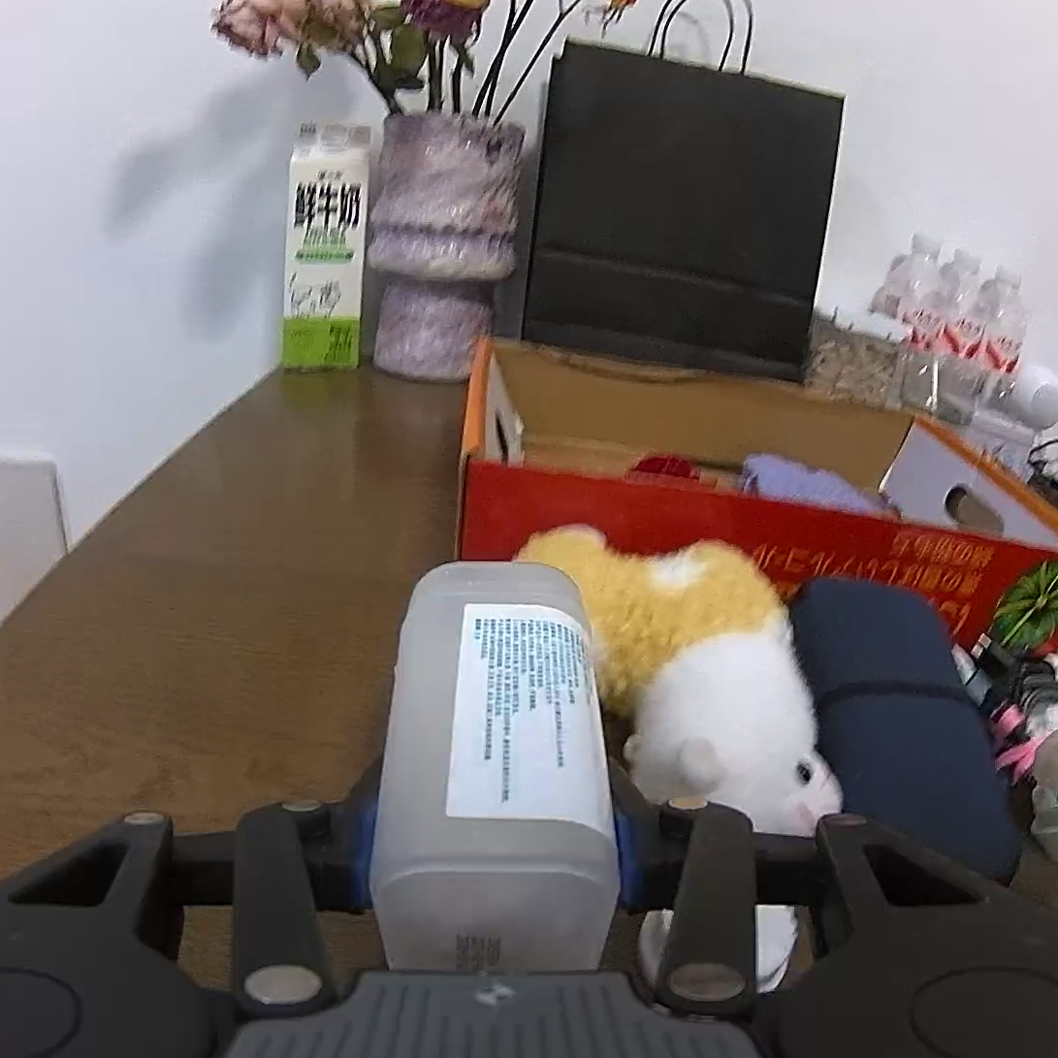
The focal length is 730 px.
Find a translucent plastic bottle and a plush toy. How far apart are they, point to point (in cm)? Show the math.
Translucent plastic bottle: at (495, 841), depth ≈ 10.1 cm
Plush toy: at (689, 634), depth ≈ 21.9 cm
Gap across the image ≈ 6.4 cm
Depth gap = 21.9 - 10.1 = 11.8 cm
Distance = √(gap across the image² + depth gap²) = √(6.4² + 11.8²) = 13.4 cm
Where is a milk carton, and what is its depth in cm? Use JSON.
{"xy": [328, 175], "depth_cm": 54.7}
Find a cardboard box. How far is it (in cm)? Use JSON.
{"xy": [560, 425], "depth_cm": 48.4}
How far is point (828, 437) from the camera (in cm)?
47.9
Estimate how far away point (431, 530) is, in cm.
37.2
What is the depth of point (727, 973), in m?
0.062
